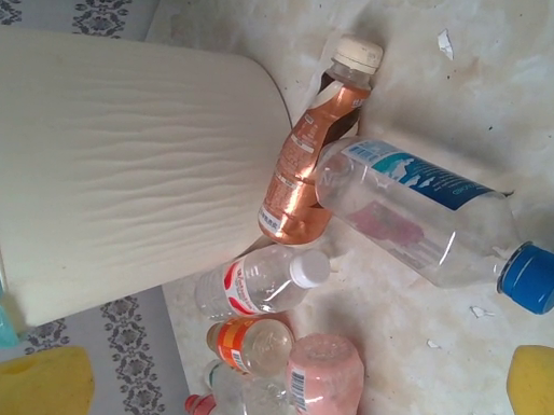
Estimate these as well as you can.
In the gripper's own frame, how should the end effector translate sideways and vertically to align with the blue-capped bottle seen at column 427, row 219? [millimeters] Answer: right by 70, then down by 34
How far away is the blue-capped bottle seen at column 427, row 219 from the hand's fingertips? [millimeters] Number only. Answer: 156
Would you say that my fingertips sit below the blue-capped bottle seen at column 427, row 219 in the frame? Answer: yes
